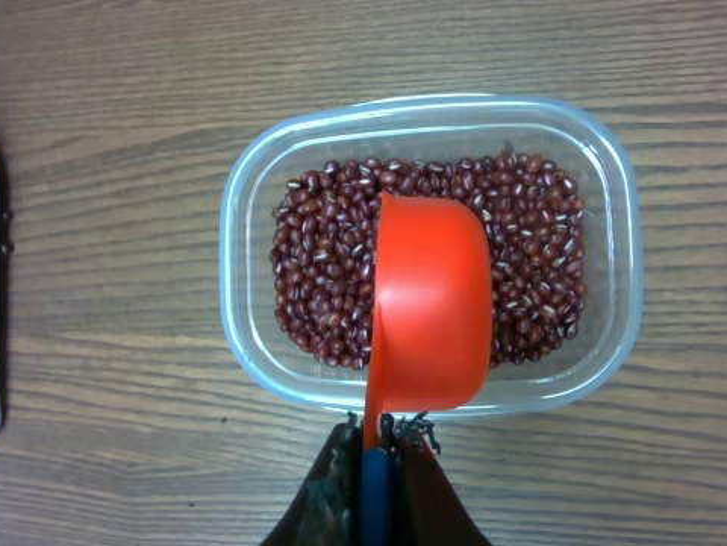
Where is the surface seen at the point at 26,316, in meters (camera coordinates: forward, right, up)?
(0.308, -0.204, -0.026)

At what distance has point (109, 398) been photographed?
0.29 metres

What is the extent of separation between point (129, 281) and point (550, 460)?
0.25m

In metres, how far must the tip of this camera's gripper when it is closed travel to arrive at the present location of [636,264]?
0.12

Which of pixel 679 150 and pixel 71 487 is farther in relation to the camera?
pixel 71 487

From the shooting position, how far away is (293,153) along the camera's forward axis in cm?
20.5

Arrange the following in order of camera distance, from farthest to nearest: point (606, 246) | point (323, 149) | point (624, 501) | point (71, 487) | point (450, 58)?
1. point (71, 487)
2. point (450, 58)
3. point (624, 501)
4. point (323, 149)
5. point (606, 246)

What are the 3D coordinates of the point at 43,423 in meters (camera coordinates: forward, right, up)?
(0.302, -0.190, -0.090)

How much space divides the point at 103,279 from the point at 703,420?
329 millimetres

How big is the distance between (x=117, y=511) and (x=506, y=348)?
0.794ft

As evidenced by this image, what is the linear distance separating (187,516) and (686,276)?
29.2 cm

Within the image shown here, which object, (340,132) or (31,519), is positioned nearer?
(340,132)

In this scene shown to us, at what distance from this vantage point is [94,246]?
30.0 cm

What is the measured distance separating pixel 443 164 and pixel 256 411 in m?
0.17

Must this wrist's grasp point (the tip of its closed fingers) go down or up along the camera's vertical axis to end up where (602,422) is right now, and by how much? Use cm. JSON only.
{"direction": "down", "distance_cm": 3.8}

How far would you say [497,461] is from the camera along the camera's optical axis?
0.798 feet

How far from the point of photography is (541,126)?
0.18m

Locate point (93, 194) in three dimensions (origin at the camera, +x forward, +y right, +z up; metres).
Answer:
(0.301, -0.161, 0.047)

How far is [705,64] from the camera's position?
23.0cm

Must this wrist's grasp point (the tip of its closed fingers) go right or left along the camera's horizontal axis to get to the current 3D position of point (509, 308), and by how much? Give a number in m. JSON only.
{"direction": "right", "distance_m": 0.057}

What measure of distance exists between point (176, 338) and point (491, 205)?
190mm

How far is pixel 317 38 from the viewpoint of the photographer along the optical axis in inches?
10.83

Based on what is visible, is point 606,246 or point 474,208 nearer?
point 606,246

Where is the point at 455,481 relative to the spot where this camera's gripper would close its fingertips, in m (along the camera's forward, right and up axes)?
(0.152, 0.042, -0.071)

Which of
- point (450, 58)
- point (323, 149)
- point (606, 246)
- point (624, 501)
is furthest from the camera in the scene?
point (450, 58)

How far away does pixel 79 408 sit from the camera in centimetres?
29.7

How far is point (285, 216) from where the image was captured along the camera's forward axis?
0.725 feet
